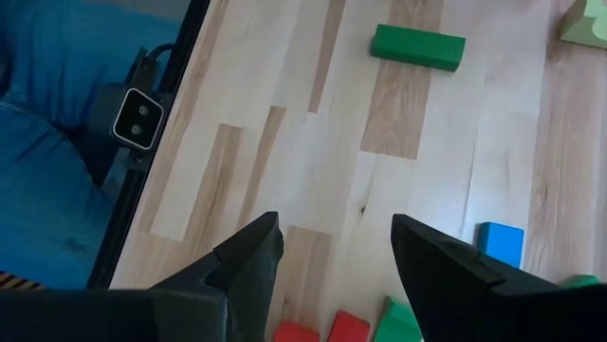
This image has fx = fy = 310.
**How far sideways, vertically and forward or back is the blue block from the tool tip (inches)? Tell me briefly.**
4.9 inches right, 2.4 inches down and 3.5 inches forward in the gripper frame.

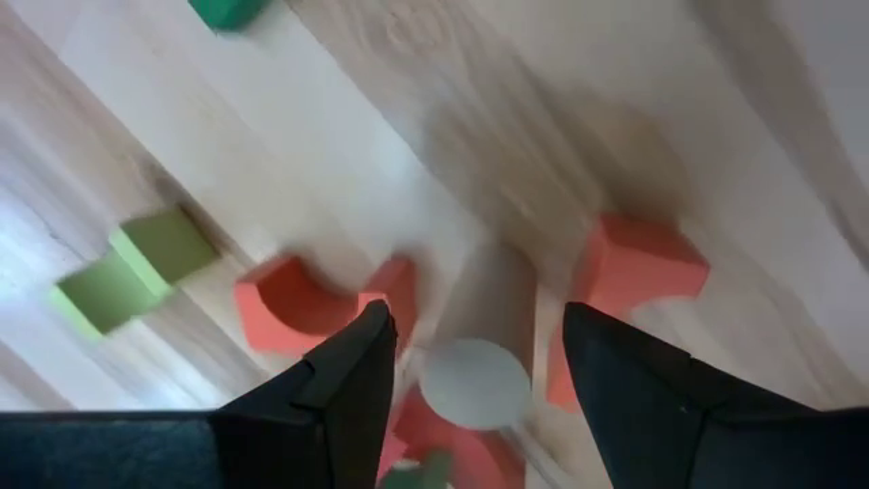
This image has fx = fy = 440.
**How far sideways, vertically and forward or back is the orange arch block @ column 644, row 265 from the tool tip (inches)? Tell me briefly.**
1.9 inches right, 0.3 inches up and 0.8 inches forward in the gripper frame.

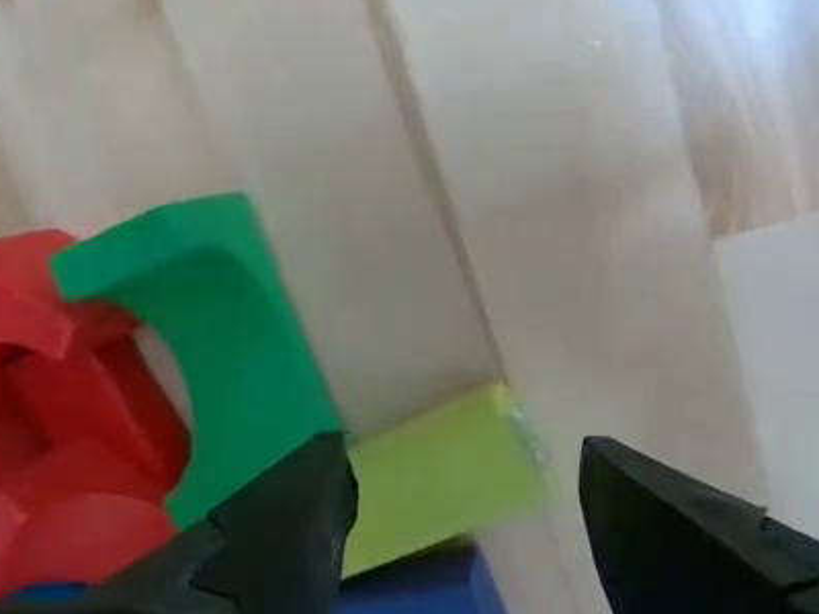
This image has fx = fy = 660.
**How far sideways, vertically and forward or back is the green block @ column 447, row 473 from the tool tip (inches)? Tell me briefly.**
0.1 inches left, 0.6 inches down and 0.8 inches forward in the gripper frame.

